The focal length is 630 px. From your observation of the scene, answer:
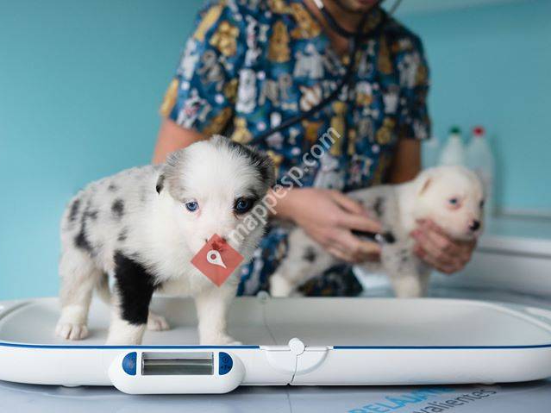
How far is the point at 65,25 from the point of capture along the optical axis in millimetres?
1908

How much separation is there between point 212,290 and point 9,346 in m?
0.27

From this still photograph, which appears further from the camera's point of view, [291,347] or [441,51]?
[441,51]

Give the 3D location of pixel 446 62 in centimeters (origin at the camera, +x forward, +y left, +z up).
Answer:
(285, -77, 65)

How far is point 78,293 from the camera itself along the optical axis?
2.95ft

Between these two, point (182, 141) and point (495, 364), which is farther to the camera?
point (182, 141)

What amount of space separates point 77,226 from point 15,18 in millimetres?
1036

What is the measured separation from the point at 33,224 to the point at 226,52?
638 mm

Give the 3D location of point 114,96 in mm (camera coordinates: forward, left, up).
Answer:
(2145, 554, 379)

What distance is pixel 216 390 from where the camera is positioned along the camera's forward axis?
28.6 inches

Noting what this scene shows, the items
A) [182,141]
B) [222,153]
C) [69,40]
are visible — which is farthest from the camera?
[69,40]

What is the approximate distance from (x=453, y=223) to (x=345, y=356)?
2.71 feet

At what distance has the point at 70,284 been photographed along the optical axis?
0.90m

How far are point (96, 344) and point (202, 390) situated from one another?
0.18 meters

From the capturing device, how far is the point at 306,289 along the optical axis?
1.57 metres

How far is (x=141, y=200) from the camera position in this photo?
81 cm

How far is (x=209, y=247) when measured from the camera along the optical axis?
0.70 meters

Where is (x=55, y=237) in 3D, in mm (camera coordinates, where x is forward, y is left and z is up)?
(1182, 417, -59)

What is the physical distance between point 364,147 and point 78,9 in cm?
106

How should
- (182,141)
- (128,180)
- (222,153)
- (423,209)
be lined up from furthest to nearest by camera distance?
1. (423,209)
2. (182,141)
3. (128,180)
4. (222,153)

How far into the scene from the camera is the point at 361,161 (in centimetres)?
150

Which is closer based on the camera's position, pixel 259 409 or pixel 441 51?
pixel 259 409

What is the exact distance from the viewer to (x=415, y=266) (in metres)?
1.55
